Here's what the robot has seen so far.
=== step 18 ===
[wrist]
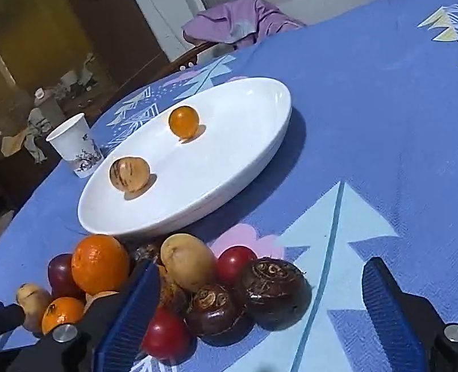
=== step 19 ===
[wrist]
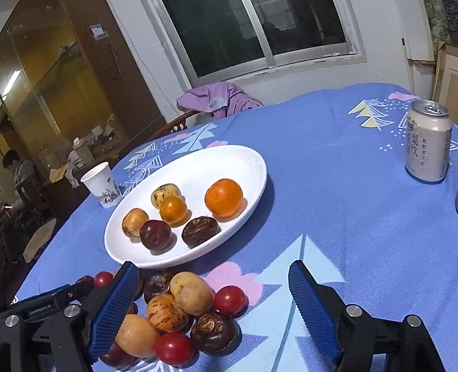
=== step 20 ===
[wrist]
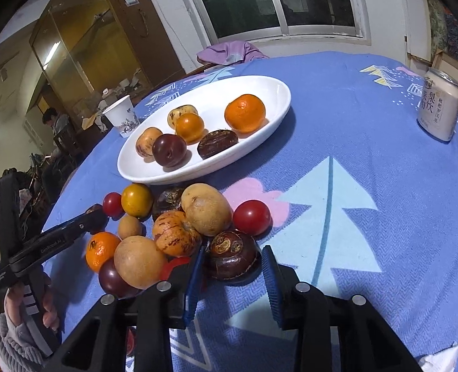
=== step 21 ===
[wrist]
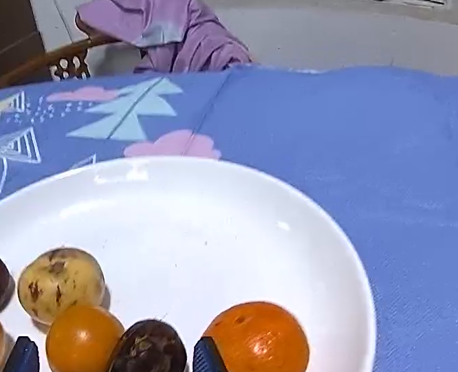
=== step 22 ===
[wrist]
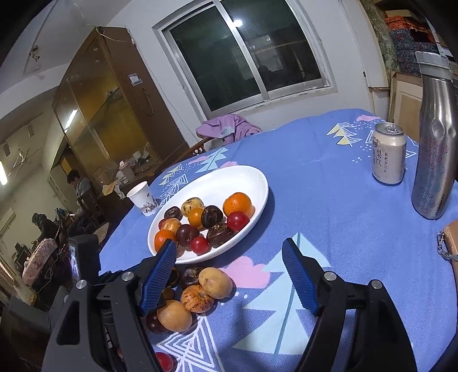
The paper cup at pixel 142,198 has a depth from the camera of 44 cm.
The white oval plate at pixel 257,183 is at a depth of 32 cm.
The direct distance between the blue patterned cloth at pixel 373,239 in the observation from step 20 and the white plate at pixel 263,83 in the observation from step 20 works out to 26 cm.
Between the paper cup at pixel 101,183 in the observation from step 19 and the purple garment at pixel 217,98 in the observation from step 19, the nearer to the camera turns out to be the paper cup.
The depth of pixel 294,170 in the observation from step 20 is 17 cm.
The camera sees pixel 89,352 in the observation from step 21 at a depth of 16 cm.
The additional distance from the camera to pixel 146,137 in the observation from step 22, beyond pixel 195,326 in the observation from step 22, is 97 cm.
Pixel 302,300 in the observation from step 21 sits 21 cm from the camera.
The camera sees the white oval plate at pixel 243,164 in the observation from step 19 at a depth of 36 cm.
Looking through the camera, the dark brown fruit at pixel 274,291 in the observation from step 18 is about 18 cm away.
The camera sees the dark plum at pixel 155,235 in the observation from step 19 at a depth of 26 cm.
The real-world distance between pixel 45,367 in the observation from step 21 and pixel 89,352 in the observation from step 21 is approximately 5 cm.
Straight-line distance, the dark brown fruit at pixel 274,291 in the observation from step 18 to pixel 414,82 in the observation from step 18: 27 cm.
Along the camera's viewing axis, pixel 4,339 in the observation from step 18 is 29 cm out.
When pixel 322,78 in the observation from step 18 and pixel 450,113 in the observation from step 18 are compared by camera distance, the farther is pixel 322,78 in the observation from step 18.
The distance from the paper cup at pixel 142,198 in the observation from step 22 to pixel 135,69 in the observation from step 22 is 129 cm.
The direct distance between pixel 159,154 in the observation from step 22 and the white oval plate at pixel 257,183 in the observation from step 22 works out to 113 cm.
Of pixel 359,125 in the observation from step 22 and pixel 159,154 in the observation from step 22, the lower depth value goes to pixel 359,125 in the observation from step 22.
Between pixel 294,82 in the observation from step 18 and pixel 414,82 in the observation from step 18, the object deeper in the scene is pixel 294,82 in the observation from step 18.
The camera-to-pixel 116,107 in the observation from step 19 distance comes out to 115 cm.
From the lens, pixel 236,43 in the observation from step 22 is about 105 cm away.
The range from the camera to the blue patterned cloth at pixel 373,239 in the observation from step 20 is 11 cm.
